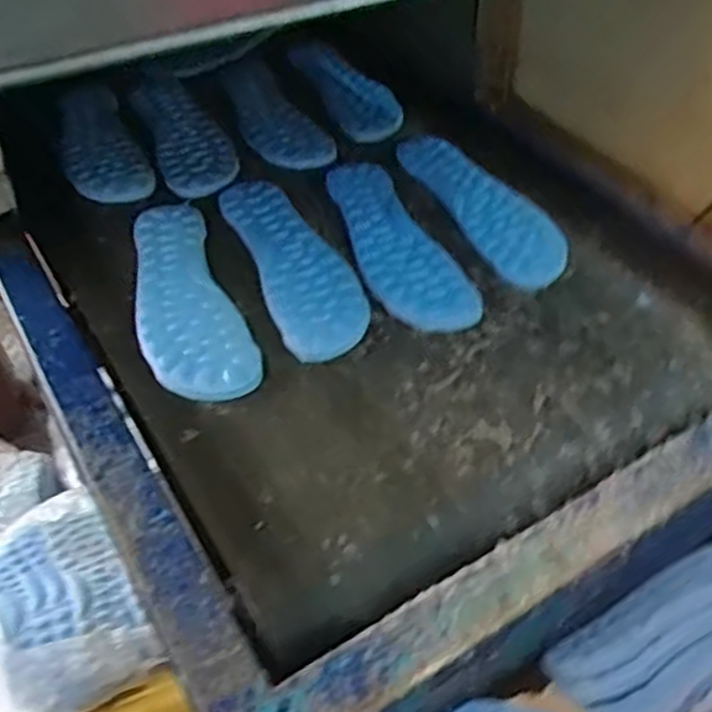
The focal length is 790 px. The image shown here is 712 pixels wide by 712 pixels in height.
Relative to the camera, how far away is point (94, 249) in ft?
2.490

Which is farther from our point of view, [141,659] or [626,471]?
[141,659]

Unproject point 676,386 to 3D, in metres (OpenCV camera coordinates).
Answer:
(0.256, 0.024, 0.626)

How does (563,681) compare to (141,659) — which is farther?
(141,659)

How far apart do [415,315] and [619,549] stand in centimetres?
26.0

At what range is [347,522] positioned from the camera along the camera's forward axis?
532 millimetres

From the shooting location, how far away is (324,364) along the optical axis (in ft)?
2.122

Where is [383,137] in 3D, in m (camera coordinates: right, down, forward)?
(0.031, -0.245, 0.884)

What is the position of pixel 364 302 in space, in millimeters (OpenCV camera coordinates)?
(7, -46, 678)

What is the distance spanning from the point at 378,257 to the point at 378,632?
35.7 centimetres

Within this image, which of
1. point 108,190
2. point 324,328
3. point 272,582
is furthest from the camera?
point 108,190

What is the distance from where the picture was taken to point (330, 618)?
0.504 m

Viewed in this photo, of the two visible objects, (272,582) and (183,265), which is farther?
(183,265)

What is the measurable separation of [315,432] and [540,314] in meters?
0.227

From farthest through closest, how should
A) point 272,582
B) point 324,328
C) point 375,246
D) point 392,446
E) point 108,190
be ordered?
1. point 108,190
2. point 375,246
3. point 324,328
4. point 392,446
5. point 272,582

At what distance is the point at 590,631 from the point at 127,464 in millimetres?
350

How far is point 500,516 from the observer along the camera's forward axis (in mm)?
543

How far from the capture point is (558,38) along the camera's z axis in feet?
3.080

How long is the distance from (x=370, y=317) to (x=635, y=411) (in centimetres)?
22.7

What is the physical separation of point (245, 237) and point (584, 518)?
1.358ft

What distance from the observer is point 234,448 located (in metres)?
0.581

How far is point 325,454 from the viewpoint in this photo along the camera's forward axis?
1.879 feet

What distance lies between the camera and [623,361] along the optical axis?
639 millimetres
